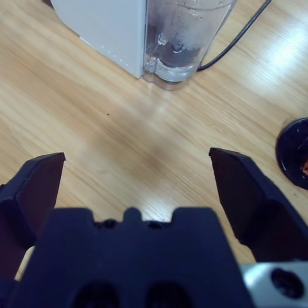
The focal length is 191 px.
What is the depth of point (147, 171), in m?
0.29
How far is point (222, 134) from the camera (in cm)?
29.3
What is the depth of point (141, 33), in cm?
21.5
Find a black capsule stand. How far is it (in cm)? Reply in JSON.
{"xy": [306, 154], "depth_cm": 26.3}
